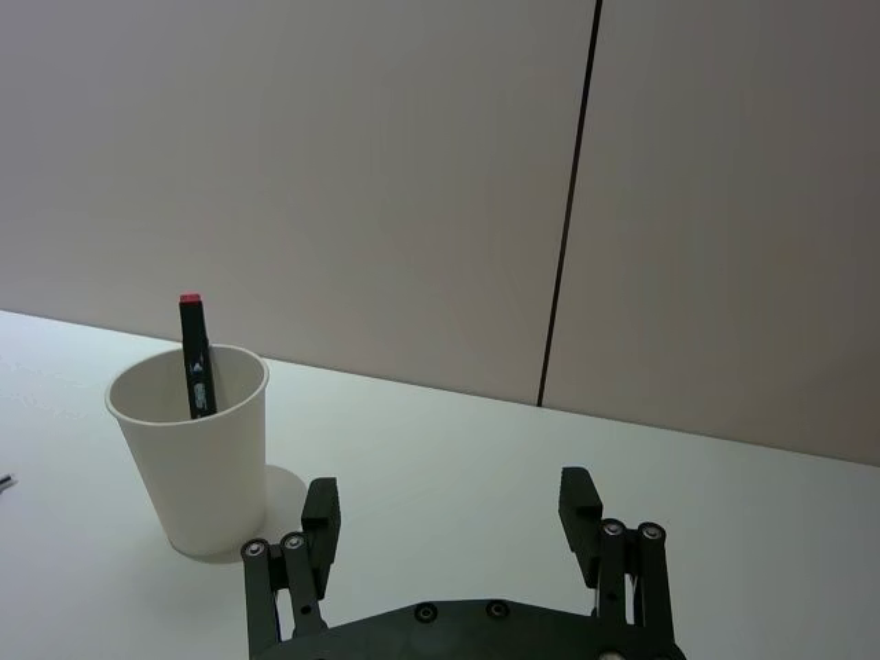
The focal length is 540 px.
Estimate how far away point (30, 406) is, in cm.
47.4
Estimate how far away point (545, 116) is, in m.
0.398
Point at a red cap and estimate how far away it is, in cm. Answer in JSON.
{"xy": [191, 299], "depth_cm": 34.2}
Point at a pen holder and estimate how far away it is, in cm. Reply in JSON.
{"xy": [194, 461], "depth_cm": 29.7}
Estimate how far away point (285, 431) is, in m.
0.460
